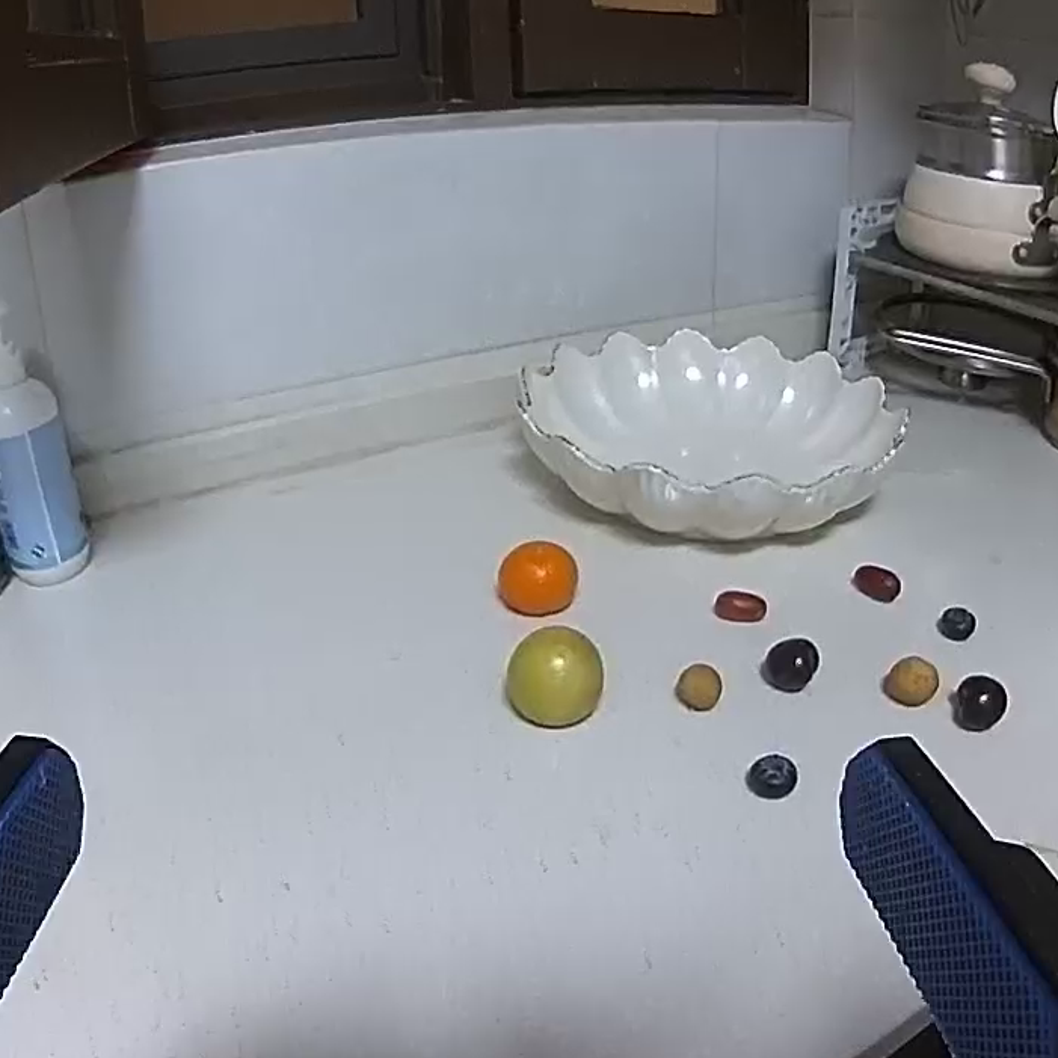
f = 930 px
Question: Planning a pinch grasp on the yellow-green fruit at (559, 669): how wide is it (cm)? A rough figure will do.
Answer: Roughly 5 cm.

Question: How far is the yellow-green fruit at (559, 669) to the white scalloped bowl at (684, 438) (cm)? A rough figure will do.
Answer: About 34 cm apart.

